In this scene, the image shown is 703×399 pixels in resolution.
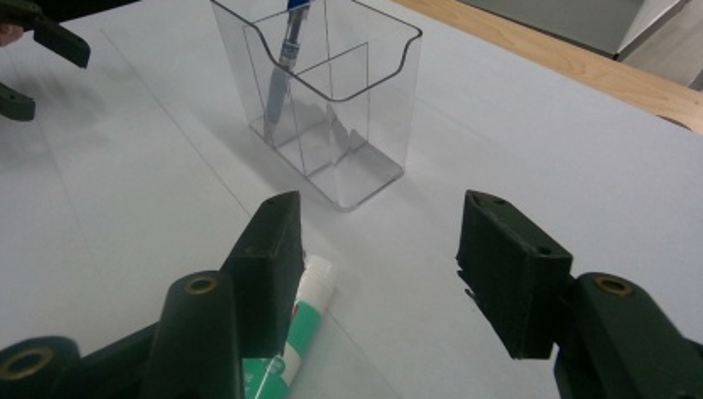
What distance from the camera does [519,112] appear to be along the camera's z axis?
11.89 inches

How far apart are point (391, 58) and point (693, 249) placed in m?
0.21

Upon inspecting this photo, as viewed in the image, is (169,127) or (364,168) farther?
(169,127)

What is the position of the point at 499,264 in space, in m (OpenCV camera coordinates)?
(0.033, 0.014, 0.081)

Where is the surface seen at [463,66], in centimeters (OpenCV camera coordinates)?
(10.6, -12.6, 34.7)

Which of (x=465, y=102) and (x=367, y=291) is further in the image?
(x=465, y=102)

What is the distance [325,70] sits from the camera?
0.691 feet

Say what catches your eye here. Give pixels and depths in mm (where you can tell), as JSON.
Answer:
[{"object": "organizer", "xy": [347, 98]}, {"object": "glue stick", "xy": [308, 301], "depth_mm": 177}]

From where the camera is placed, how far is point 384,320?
0.19 m

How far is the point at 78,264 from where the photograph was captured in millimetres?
221

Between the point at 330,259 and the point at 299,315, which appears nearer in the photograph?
the point at 299,315

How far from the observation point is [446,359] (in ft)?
0.59

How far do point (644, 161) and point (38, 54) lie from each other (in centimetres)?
56.8

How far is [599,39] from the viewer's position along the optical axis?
1398 mm

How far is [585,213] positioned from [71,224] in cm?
33.6

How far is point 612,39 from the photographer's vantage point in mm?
1369

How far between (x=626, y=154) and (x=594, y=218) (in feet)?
0.24

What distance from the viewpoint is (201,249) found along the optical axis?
22.6 centimetres
